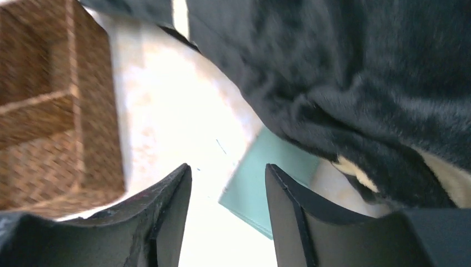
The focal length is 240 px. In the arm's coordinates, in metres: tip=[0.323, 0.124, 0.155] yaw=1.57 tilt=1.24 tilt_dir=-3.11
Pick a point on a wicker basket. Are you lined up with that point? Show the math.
Wicker basket: at (63, 177)
Where the gripper would land, going straight down: (242, 194)
Gap right in the picture: about -0.228 m
Gap up in the picture: about 0.024 m
Picture right, in the arm's axes = (cos(yaw), sin(yaw)) = (cos(1.57), sin(1.57)) = (0.001, 1.000)
Picture up, in the arm's axes = (-sin(yaw), cos(yaw)) = (-1.000, 0.001)
Move = gap right * picture right + gap up * picture up = -0.228 * (0.001, 1.000) + 0.024 * (-1.000, 0.001) = (-0.024, -0.228) m
New position = tip + move = (0.323, 0.124) + (-0.024, -0.228) = (0.299, -0.104) m
Distance to move = sqrt((-0.024)^2 + (-0.228)^2) = 0.229 m
Lined up (within 0.02 m)? 0.229 >= 0.02, so no
